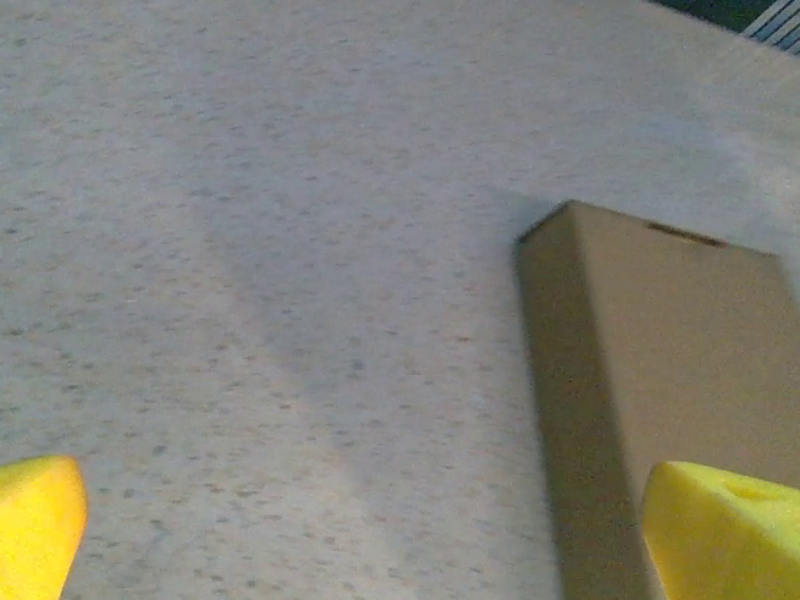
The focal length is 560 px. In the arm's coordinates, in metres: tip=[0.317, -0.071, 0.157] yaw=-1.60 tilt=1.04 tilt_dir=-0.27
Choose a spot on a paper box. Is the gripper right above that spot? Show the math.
Paper box: at (670, 372)
Where the gripper would land: (219, 554)
Gap right in the image ≈ 0.190 m
Gap up in the image ≈ 0.080 m
Image right, in the arm's axes = (cos(yaw), sin(yaw)) = (cos(-1.60), sin(-1.60)) = (-0.029, -1.000)
Image up, in the arm's axes = (-sin(yaw), cos(yaw)) = (1.000, -0.029)
Move = gap right · image right + gap up · image up = 0.190 · (-0.029, -1.000) + 0.080 · (1.000, -0.029) = (0.074, -0.192) m
Target = tip + move = (0.317, -0.071) + (0.074, -0.192) = (0.391, -0.263) m
Distance to move = √(0.074² + (-0.192)²) = 0.206 m
Lined up (within 0.02 m)? 0.206 ≥ 0.02, so no
